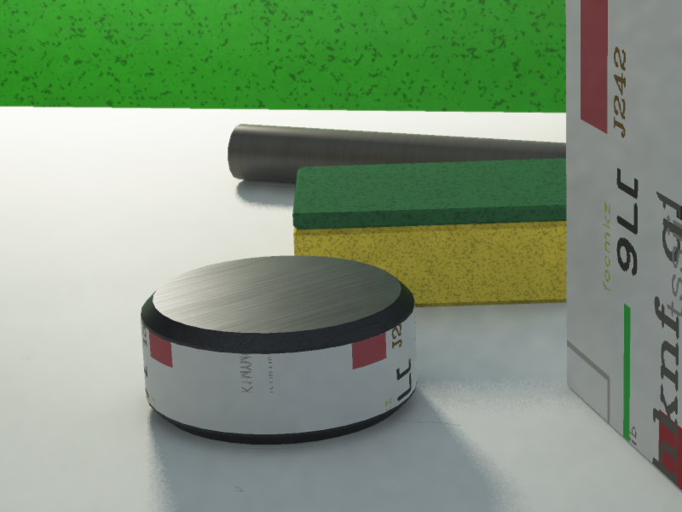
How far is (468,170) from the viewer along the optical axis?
28.75 inches

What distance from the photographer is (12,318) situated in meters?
0.697

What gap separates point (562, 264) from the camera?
68.5 cm

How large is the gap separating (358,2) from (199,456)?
722mm

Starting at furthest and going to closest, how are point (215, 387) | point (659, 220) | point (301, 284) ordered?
point (301, 284)
point (215, 387)
point (659, 220)

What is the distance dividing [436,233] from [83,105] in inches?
26.44

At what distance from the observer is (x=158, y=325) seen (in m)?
0.583

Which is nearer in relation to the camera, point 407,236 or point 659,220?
point 659,220

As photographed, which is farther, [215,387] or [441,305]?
[441,305]

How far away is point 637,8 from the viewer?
1.723 ft

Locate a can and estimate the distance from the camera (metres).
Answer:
[279, 349], 0.562 metres

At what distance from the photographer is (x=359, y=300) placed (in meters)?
0.590

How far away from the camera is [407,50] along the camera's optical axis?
1256mm

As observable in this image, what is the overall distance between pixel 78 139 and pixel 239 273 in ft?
1.176

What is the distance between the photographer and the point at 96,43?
1.299 m

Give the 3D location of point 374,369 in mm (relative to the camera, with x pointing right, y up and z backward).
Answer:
(10, -34, -576)

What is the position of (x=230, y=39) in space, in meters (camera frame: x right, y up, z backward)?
(-0.073, 0.142, -1.279)
